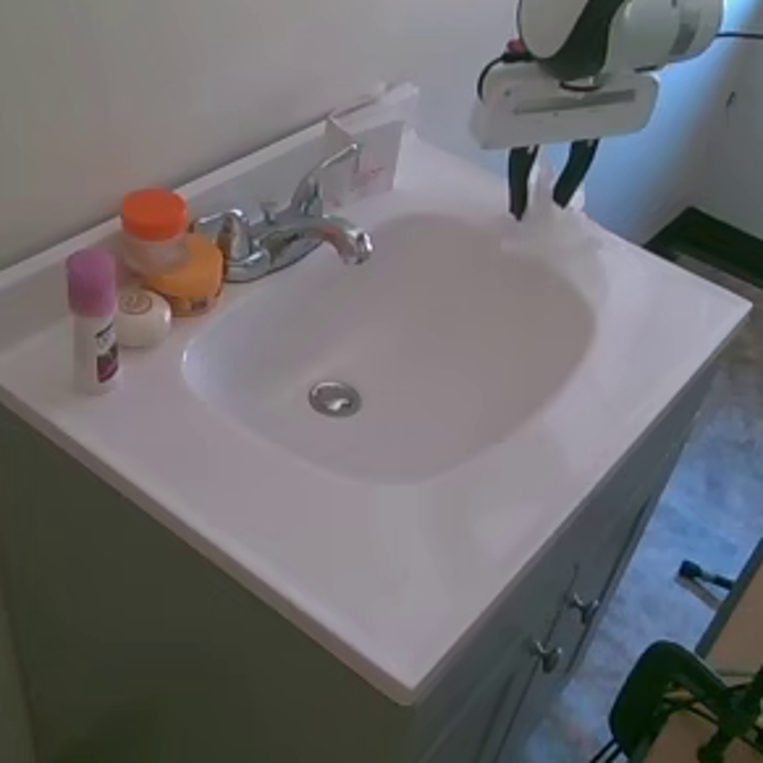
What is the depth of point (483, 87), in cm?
98.9
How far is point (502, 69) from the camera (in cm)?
98.3
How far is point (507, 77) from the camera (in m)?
0.986
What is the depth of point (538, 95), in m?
1.002
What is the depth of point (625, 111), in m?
1.056
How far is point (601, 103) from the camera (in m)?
1.040
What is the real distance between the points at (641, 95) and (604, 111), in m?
0.041
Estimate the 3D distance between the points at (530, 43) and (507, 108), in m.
0.148
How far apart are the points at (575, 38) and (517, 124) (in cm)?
20.0
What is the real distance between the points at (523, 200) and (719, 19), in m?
0.289
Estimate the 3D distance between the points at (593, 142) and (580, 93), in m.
0.089
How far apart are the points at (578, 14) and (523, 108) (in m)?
0.203
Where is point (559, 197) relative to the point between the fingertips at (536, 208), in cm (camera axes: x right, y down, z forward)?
2.5, -1.1, -0.3
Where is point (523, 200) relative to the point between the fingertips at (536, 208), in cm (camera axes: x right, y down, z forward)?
-1.9, -0.2, -3.2
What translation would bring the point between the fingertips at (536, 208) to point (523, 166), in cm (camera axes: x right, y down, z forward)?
-2.4, -3.1, -6.7
